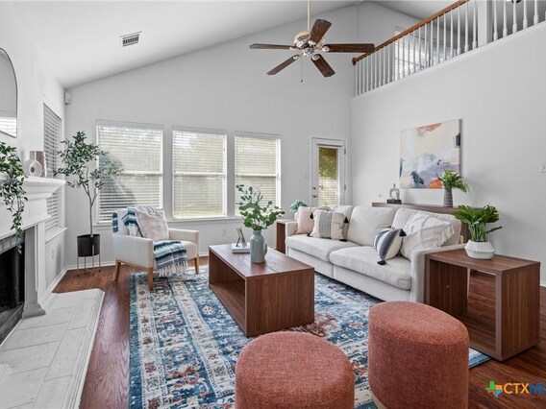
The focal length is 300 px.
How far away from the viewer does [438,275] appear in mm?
2558

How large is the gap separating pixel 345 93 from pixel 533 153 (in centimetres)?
360

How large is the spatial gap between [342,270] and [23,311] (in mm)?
3143

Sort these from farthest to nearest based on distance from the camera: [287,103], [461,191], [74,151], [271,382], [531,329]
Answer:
[287,103] → [461,191] → [74,151] → [531,329] → [271,382]

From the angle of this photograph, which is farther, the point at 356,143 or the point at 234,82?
the point at 356,143

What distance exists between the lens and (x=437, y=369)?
1446mm

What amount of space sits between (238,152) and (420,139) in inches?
123

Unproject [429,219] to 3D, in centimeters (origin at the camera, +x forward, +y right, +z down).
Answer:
(298, 153, 15)

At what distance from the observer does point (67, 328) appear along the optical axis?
2.39m

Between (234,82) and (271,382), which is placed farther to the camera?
(234,82)

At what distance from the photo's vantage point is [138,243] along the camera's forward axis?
3.36m

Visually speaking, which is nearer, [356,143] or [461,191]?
[461,191]

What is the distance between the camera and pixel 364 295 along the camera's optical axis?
3.24 meters

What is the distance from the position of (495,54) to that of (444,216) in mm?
2799

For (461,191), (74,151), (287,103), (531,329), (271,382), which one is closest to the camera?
(271,382)

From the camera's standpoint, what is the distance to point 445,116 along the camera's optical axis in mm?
4800

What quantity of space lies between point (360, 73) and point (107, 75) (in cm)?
489

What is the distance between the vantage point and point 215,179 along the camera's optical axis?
17.2 ft

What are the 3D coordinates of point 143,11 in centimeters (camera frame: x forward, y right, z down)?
(301, -134, -200)

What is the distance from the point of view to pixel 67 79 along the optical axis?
12.7ft

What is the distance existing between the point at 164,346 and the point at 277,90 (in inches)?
192

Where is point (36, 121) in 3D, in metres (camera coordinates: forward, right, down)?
(2.99, -2.47, -0.87)

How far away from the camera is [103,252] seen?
14.4 ft
